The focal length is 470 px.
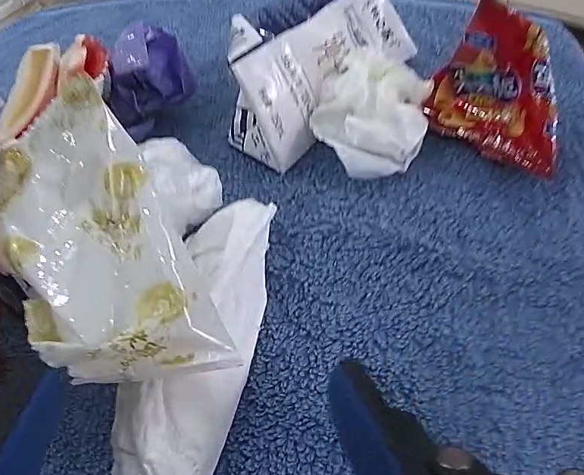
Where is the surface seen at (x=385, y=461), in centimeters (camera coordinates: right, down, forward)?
(1.9, 4.0, 7.8)

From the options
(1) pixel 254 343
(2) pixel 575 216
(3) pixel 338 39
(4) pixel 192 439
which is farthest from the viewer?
(3) pixel 338 39

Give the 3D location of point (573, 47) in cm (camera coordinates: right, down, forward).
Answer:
(22.1, -14.0, 28.7)

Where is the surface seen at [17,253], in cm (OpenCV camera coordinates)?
(-7.2, 0.4, 10.8)

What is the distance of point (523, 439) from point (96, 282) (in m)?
0.127

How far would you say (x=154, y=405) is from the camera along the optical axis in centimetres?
10.9

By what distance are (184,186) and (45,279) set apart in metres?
0.071

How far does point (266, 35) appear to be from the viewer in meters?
0.187

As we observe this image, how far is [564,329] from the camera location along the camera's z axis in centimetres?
13.8

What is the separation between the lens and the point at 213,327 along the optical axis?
11.3 centimetres

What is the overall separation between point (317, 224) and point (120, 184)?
0.078 m

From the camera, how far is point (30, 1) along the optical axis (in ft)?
6.969

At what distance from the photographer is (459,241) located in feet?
0.546

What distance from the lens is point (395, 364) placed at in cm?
13.6

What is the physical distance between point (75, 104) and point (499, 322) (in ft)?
0.490

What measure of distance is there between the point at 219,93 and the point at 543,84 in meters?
0.171

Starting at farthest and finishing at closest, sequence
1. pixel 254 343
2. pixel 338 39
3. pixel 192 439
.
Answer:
pixel 338 39 → pixel 254 343 → pixel 192 439

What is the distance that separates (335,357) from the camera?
139 mm

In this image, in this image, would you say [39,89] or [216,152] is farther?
[216,152]

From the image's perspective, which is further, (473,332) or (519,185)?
(519,185)

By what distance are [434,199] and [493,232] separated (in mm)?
28

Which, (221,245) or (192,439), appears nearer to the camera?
(192,439)

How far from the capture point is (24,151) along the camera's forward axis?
0.124 metres
